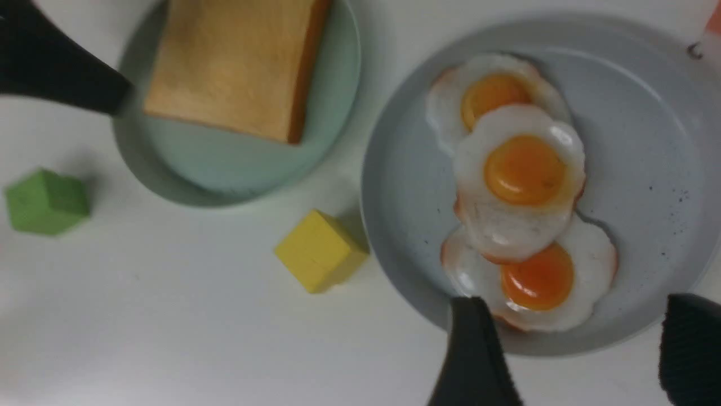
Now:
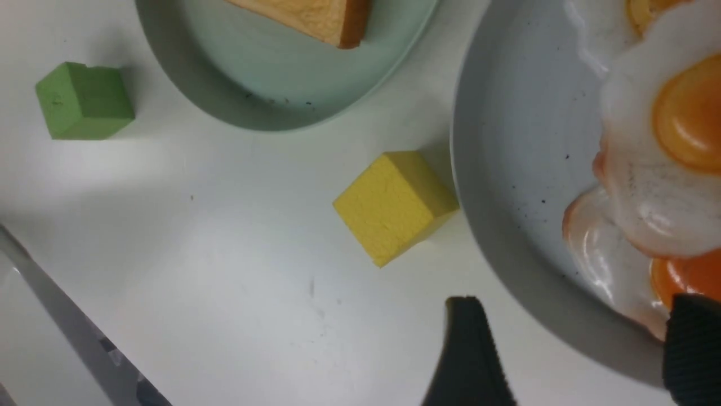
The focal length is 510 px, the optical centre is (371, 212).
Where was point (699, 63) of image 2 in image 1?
[504, 141]
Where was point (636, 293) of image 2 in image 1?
[495, 297]
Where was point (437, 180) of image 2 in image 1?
[351, 235]
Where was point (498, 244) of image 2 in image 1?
[398, 272]
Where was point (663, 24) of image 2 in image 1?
[481, 121]
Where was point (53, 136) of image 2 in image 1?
[14, 228]
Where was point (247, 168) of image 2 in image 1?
[194, 247]
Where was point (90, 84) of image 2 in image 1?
[58, 185]
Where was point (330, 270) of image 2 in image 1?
[266, 323]
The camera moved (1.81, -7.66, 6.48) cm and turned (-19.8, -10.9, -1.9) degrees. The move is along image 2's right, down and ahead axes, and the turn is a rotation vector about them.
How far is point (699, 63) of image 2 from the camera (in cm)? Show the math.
Same point in image 1: (504, 141)
Lens distortion: small
Without the rotation = (504, 141) rotated by (19.8, 10.9, 1.9) degrees = (646, -63)
Parallax in y = -63 - 63 = -126 px
Pixels from centre = -63 - 212 = -275 px
Depth = (focal length * move down - pixels from centre * move ahead) / parallax = (510 * (-7.66) - (-275) * 6.48) / (-126) = (-3906.6 - (-1782)) / (-126) = -2124.6 / (-126) = 16.9 cm
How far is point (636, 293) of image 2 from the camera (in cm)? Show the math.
Same point in image 1: (495, 297)
Lens distortion: small
Without the rotation = (495, 297) rotated by (19.8, 10.9, 1.9) degrees = (605, 124)
Parallax in y = 124 - 293 = -169 px
Pixels from centre = 124 - 212 = -88 px
Depth = (focal length * move down - pixels from centre * move ahead) / parallax = (510 * (-7.66) - (-88) * 6.48) / (-169) = (-3906.6 - (-570.24)) / (-169) = -3336.36 / (-169) = 19.7 cm
